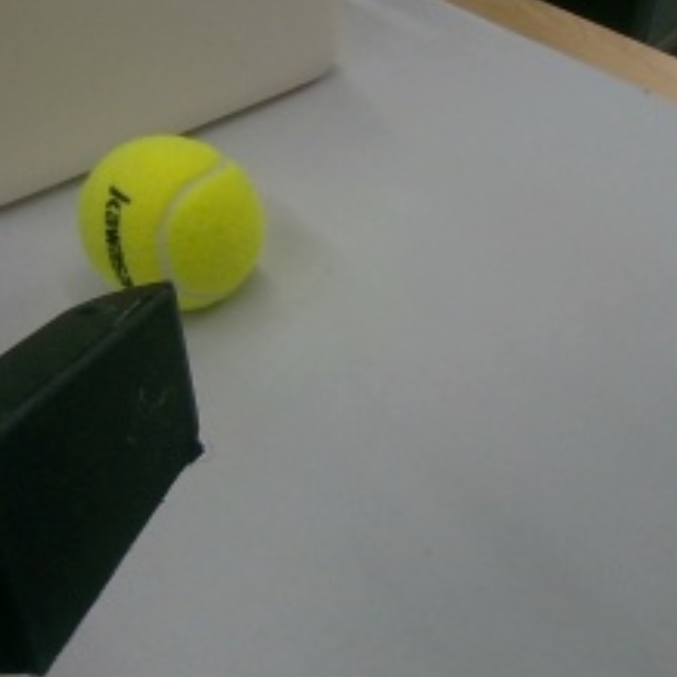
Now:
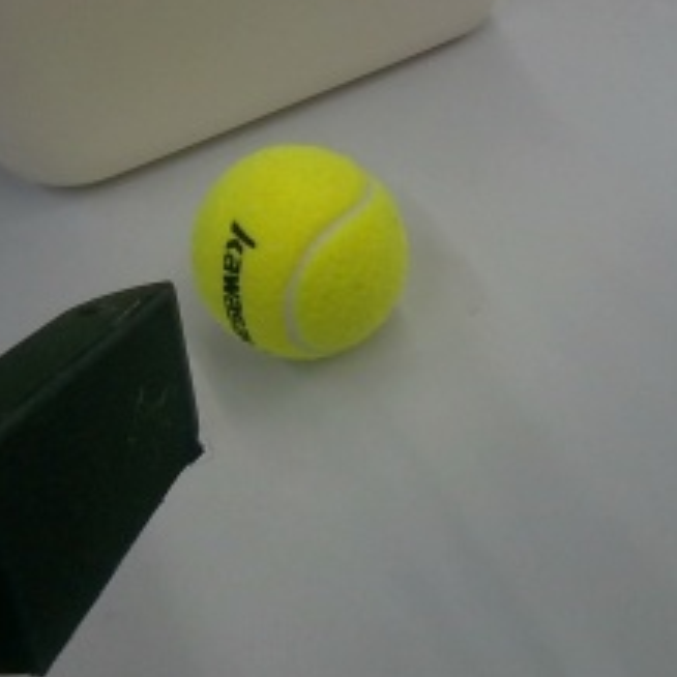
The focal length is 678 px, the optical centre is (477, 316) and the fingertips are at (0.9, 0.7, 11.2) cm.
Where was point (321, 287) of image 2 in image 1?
[187, 230]
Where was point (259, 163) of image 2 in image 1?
[130, 146]
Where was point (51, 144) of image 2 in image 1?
out of view
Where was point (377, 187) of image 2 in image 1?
[231, 163]
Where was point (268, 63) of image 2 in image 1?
[142, 100]
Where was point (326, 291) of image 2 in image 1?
[192, 233]
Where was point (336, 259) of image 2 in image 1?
[198, 208]
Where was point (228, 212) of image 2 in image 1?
[106, 181]
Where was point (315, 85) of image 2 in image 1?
[186, 120]
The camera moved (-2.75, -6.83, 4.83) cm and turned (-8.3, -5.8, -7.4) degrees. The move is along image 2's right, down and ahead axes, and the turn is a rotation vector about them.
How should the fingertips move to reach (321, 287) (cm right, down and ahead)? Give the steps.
Same point in image 1: (187, 230)
Lens distortion: small
Corrected for the turn = (187, 230) rotated by (8.3, 5.8, 7.4) degrees = (277, 100)
Parallax in y = 100 − 287 = -187 px
Pixels from centre = 100 − 316 = -216 px
Depth = (focal length × move down − pixels from centre × move ahead) / parallax = (678 × (-6.83) − (-216) × 4.83) / (-187) = (-4630.74 − (-1043.28)) / (-187) = -3587.46 / (-187) = 19.2 cm
Right of the camera = (x − centre x) × depth / focal length = (321 − 477) × 19.2 / 678 = -4.4 cm
Down from the camera = (y − centre y) × depth / focal length = (287 − 316) × 19.2 / 678 = -0.8 cm
From the fingertips = (right, down, depth) − fingertips = (-4.4, -0.8, 19.2) − (0.9, 0.7, 11.2) = (-5.3, -1.5, 8.0) cm
Would the fingertips close on that exact spot? no
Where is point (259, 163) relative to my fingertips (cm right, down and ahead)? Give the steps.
Same point in image 1: (130, 146)
Lens distortion: small
Corrected for the turn = (130, 146) rotated by (8.3, 5.8, 7.4) degrees = (228, 7)
Parallax in y = 7 − 163 = -156 px
Pixels from centre = 7 − 316 = -309 px
Depth = (focal length × move down − pixels from centre × move ahead) / parallax = (678 × (-6.83) − (-309) × 4.83) / (-156) = (-4630.74 − (-1492.47)) / (-156) = -3138.27 / (-156) = 20.1 cm
Right of the camera = (x − centre x) × depth / focal length = (259 − 477) × 20.1 / 678 = -6.5 cm
Down from the camera = (y − centre y) × depth / focal length = (163 − 316) × 20.1 / 678 = -4.5 cm
From the fingertips = (right, down, depth) − fingertips = (-6.5, -4.5, 20.1) − (0.9, 0.7, 11.2) = (-7.4, -5.2, 8.9) cm
Would the fingertips close on that exact spot? no
